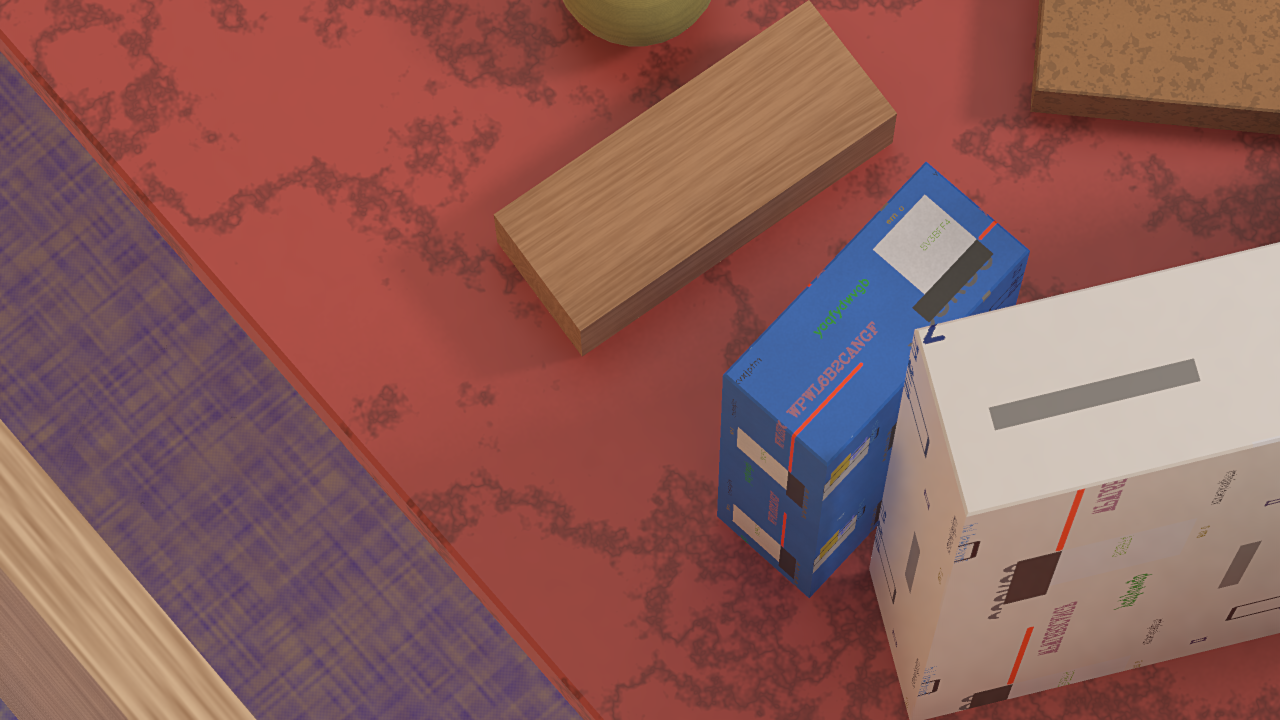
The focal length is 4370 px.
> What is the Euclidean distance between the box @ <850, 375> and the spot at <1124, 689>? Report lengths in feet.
0.7
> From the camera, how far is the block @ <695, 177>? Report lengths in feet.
4.8
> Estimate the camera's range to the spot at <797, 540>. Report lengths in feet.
4.6
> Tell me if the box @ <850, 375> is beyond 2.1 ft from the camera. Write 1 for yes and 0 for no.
1
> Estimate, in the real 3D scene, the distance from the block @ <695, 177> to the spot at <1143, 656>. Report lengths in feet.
0.7
